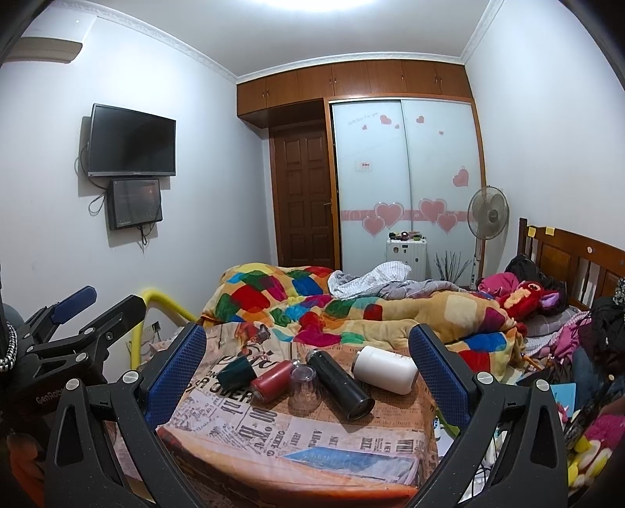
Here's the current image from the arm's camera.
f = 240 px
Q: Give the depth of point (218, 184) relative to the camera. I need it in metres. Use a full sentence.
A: The distance from the camera to point (218, 184) is 2.134 metres.
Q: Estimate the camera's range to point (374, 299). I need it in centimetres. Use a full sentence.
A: From where the picture was taken, point (374, 299) is about 98.7 centimetres away.
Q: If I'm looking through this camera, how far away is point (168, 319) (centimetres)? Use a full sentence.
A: Point (168, 319) is at a depth of 151.4 centimetres.
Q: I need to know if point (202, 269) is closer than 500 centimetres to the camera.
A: yes
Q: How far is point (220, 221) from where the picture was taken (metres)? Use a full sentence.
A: The distance from the camera to point (220, 221) is 2.185 metres.
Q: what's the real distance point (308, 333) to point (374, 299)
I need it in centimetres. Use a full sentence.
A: The distance from point (308, 333) to point (374, 299) is 33.1 centimetres.
